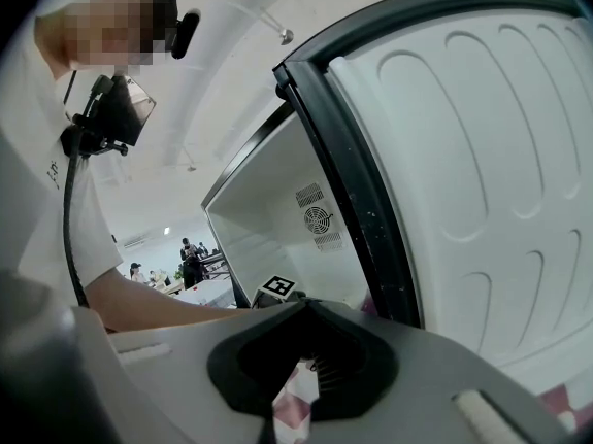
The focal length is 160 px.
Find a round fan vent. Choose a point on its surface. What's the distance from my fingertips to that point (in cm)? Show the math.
Where the fingertips would meet: pixel (300, 302), depth ≈ 10.7 cm
Round fan vent: pixel (317, 220), depth ≈ 46.3 cm
Ahead = object depth - fingertip depth = 46.3 - 10.7 = 35.6 cm
Right of the fingertips ≈ 2.9 cm
Down from the fingertips ≈ -7.8 cm
Distance = sqrt(ahead^2 + right^2 + down^2) = sqrt(35.6^2 + 2.9^2 + (-7.8)^2) = 36.6 cm
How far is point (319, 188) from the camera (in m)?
0.425
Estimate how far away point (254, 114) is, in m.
3.083
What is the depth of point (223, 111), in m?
2.547
